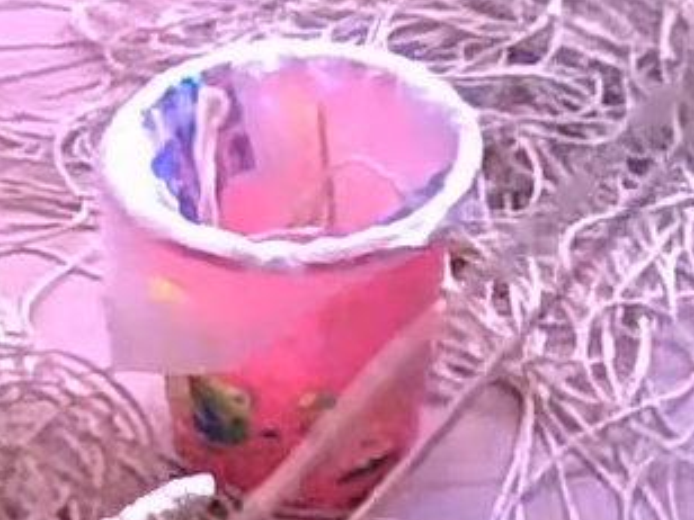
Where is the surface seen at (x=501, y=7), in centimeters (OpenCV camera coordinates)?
(13.9, -22.8, 133.5)

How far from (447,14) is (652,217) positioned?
26.1 centimetres

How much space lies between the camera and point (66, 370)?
3.427ft

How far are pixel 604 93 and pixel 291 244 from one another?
0.521m

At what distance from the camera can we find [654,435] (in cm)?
109.8

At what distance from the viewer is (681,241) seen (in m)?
1.247

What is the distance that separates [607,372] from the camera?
113.4 centimetres

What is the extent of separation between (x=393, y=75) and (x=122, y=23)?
536 millimetres

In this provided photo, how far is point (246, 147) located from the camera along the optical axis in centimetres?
103.9

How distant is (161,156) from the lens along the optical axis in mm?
997

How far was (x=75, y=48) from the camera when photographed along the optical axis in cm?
147.3

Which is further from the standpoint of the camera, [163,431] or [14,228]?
[14,228]

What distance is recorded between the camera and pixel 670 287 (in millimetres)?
1206

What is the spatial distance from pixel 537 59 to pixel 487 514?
44.5 centimetres

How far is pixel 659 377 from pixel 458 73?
33.5 centimetres

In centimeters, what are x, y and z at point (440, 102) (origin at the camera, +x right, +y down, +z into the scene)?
(6.5, -11.1, 103.5)

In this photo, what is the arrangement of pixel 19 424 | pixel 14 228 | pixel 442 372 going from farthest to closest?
pixel 14 228 → pixel 442 372 → pixel 19 424

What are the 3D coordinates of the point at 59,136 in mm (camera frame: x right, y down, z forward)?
(-267, -115, 1354)

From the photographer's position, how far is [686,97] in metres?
1.331

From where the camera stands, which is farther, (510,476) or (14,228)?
(14,228)

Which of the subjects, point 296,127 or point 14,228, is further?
point 14,228

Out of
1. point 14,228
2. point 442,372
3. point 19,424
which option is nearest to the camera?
point 19,424

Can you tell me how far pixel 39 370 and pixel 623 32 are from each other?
613 mm
